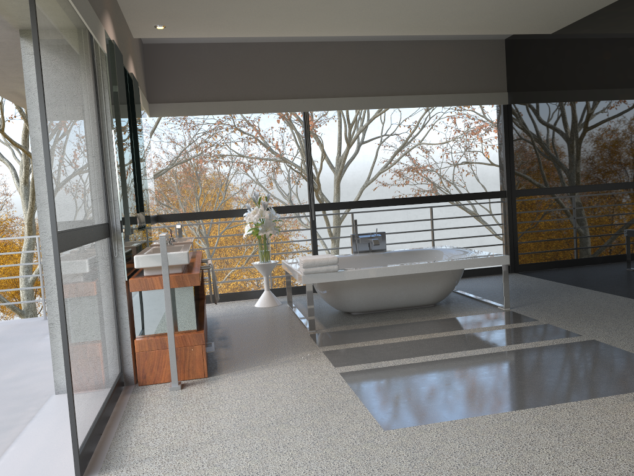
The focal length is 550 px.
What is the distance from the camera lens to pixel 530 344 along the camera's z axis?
156 inches

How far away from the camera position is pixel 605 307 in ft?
16.1

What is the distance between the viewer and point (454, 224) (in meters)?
8.77

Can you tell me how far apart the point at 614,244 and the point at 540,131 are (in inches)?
66.4

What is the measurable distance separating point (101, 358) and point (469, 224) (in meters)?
6.58

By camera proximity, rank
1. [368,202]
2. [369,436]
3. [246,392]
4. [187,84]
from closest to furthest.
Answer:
1. [369,436]
2. [246,392]
3. [187,84]
4. [368,202]

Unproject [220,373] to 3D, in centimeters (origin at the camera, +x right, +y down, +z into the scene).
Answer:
(-66, 96, 376)

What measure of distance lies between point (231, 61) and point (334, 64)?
47.9 inches

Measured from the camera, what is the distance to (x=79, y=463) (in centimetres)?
238

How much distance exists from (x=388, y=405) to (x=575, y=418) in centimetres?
93

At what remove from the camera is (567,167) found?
598 centimetres

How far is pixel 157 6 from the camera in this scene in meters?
4.46

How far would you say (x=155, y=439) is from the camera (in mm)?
2751

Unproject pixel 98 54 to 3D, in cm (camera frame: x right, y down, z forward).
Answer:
(-139, -113, 350)

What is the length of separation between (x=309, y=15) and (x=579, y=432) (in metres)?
3.94

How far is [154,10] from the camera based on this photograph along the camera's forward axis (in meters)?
4.55

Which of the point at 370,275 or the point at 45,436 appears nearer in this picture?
the point at 45,436

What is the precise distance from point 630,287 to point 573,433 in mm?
3267

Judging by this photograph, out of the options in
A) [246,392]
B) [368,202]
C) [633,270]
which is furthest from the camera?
[368,202]

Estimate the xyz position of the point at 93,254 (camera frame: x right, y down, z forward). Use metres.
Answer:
(-1.57, 0.15, 3.87)

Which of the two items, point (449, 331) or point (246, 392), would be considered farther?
point (449, 331)

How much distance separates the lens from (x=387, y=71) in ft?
22.0

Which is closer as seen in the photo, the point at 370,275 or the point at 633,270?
the point at 370,275
